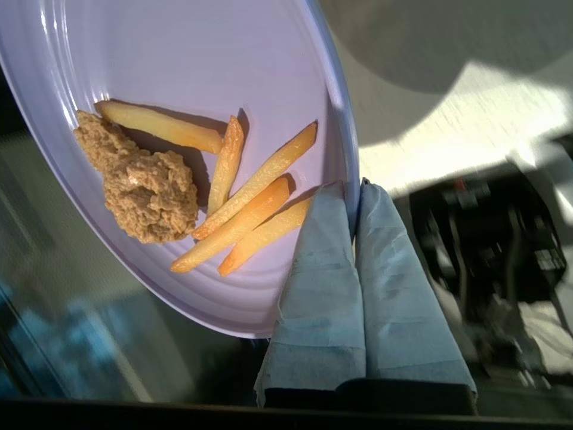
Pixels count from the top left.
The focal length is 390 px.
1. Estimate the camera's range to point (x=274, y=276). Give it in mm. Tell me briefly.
Relative to the camera, point (x=274, y=276) sits at a depth of 188 millimeters.
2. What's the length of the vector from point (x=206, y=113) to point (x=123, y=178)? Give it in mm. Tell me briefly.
Measured in 3D, the distance from point (x=206, y=113) to point (x=123, y=178) is 53 millimeters.
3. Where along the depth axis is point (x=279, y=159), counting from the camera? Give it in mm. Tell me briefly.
The z-distance from the camera to point (x=279, y=159) is 151 millimeters.
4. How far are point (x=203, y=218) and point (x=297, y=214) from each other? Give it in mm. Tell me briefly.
The vector from point (x=203, y=218) to point (x=297, y=214) has a length of 64 millimeters.
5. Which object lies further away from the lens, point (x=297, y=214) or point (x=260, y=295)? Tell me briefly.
Ranking point (x=297, y=214) and point (x=260, y=295) by depth, the farther comes out as point (x=260, y=295).
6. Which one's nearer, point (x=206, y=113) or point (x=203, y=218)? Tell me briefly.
Measured from the camera, the closer of point (x=206, y=113) and point (x=203, y=218) is point (x=206, y=113).
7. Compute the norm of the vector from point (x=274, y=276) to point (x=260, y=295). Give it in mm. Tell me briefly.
Going straight from point (x=274, y=276) to point (x=260, y=295) covers 14 millimeters.
